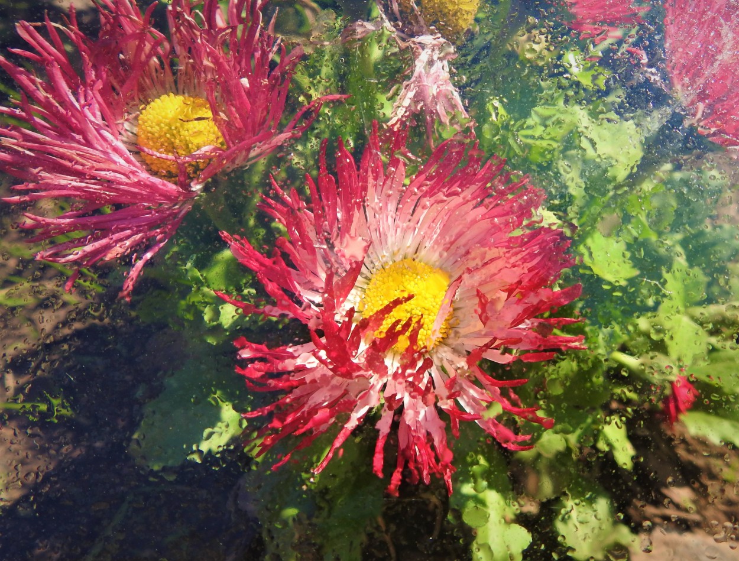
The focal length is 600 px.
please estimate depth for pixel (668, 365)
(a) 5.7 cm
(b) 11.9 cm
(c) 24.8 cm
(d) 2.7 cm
(b) 11.9 cm
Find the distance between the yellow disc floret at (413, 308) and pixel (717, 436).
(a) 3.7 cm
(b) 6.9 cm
(b) 6.9 cm
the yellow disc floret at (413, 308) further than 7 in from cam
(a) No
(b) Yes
(a) No
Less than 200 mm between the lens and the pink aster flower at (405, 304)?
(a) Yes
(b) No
(a) Yes
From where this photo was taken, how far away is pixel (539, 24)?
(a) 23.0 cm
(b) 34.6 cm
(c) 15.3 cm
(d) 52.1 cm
(c) 15.3 cm
